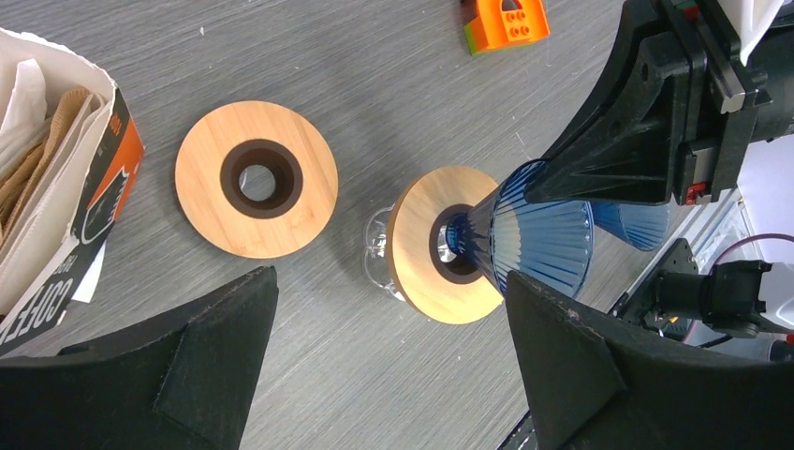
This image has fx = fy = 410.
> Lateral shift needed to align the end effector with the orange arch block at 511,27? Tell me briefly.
Estimate: 12.6 cm to the right.
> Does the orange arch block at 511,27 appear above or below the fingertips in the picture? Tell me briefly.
In the picture, the orange arch block at 511,27 is above the fingertips.
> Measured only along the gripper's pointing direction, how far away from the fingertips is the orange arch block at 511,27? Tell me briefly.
Approx. 35.9 cm.
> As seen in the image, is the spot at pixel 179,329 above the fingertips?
No.
